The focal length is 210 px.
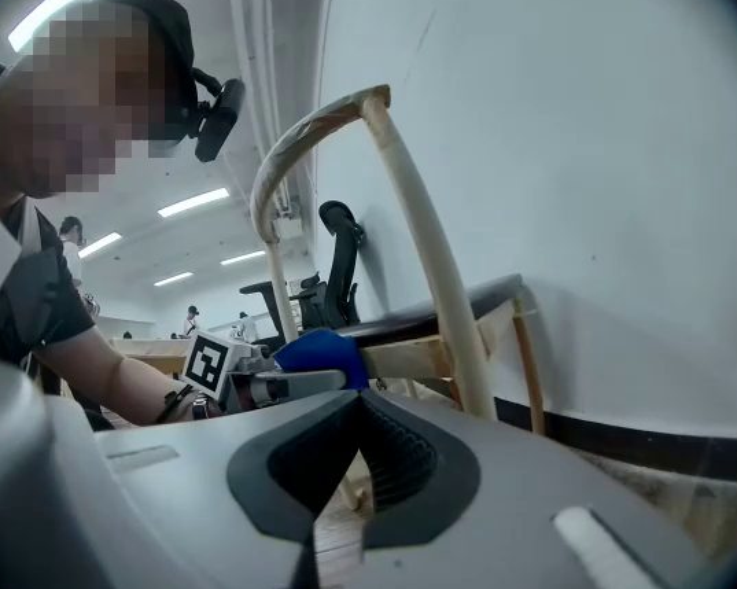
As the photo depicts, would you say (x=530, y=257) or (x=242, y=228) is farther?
(x=242, y=228)

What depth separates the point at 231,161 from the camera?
2.587 metres

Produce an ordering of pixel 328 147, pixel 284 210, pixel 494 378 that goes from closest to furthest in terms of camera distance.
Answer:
pixel 494 378
pixel 328 147
pixel 284 210

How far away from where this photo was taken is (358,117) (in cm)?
19.1

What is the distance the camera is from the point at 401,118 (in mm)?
575

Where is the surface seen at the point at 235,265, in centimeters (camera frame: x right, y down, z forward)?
(-344.0, -73.9, 477.6)

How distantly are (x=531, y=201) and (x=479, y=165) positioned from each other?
0.152 metres

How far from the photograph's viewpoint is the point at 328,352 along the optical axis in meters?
0.226

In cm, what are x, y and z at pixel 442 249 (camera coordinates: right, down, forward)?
(5.9, -3.6, 15.8)

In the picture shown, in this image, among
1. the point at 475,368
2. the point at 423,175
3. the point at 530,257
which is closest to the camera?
the point at 475,368

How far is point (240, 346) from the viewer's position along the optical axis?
21.7 cm

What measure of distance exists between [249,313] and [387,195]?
4987 mm

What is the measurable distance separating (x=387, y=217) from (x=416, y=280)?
1.069ft

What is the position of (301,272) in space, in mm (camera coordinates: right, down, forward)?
(-1751, -572, 5222)

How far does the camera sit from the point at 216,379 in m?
0.185

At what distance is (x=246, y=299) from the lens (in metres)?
4.750

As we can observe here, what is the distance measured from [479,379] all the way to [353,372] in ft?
0.426

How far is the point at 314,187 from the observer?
2.428 metres

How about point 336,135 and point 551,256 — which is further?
point 336,135

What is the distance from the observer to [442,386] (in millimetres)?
809

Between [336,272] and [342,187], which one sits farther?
[342,187]

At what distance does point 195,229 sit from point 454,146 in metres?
5.038

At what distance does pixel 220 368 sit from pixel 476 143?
613 mm
